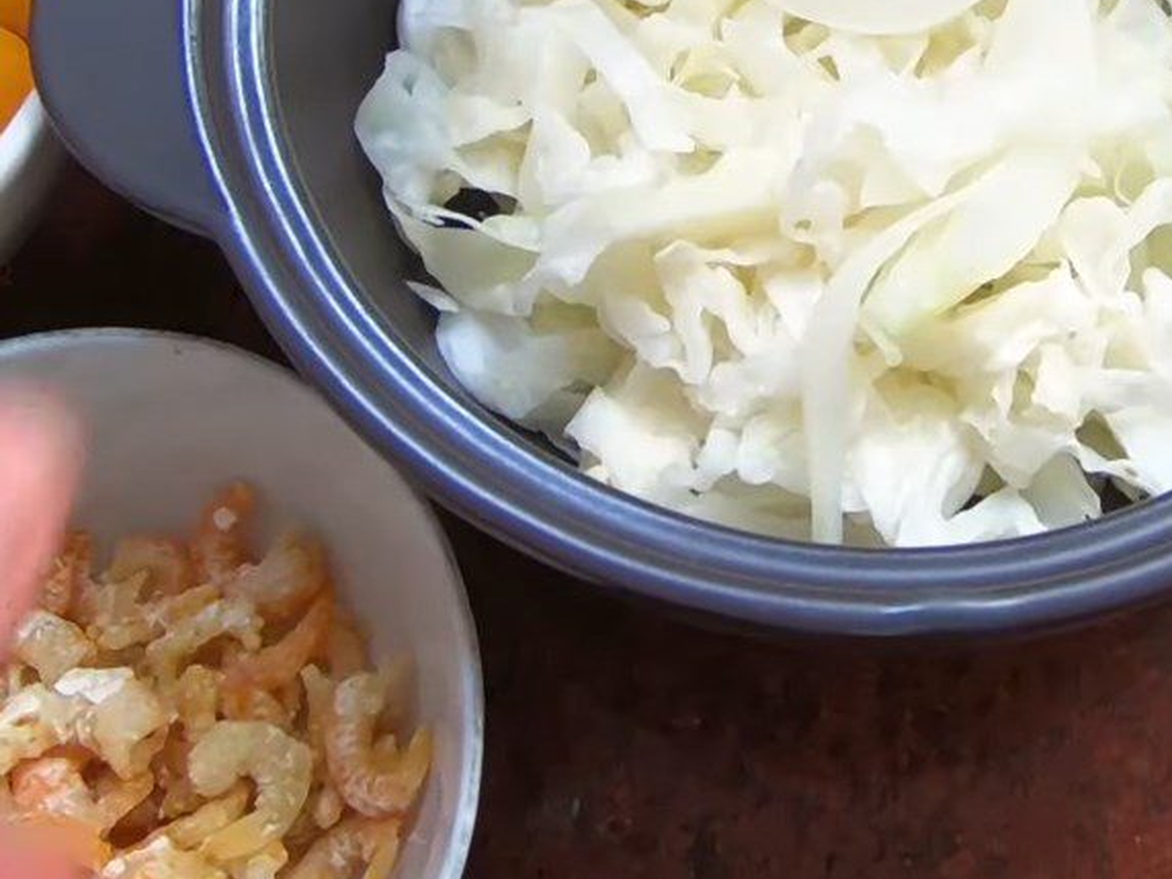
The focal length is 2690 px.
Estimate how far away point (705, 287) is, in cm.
41.6
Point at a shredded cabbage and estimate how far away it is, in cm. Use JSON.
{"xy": [873, 128], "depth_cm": 41.8}
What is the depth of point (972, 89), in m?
0.43
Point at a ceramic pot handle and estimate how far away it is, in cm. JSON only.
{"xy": [132, 11], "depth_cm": 39.0}
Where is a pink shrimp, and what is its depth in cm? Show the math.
Position in the image: (367, 755)
Edges: (343, 683), (396, 812)
Apparent size = √((396 − 343)² + (812 − 683)²) = 139 px
Actual size ≈ 2.2 cm
Depth = focal length × actual size ÷ apparent size = 2690 × 2.2 ÷ 139 = 42.6 cm
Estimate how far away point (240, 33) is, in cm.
39.2
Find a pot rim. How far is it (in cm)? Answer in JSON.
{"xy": [810, 570], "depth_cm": 35.6}
